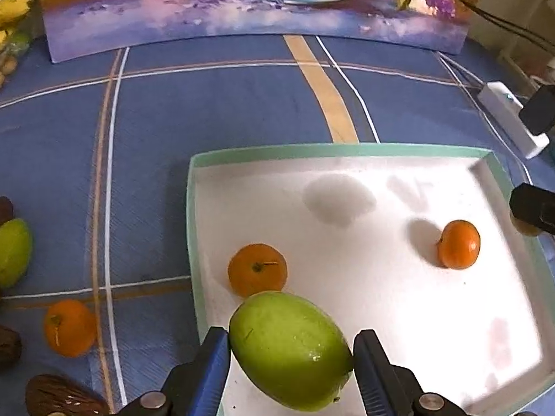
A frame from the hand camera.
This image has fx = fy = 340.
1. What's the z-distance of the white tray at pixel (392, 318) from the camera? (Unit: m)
0.225 meters.
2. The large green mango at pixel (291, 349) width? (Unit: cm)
4.6 centimeters.
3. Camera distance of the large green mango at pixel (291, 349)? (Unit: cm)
10.4 centimeters.
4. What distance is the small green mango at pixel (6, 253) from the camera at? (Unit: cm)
17.0 centimeters.
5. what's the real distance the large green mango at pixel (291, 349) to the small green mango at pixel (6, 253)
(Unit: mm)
202 millimeters.
